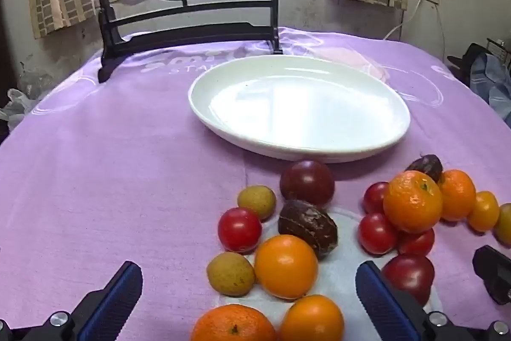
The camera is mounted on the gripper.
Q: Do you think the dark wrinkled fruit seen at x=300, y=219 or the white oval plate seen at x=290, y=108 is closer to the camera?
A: dark wrinkled fruit
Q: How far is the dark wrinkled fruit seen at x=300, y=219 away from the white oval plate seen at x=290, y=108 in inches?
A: 7.4
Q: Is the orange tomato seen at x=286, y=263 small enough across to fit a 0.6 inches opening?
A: no
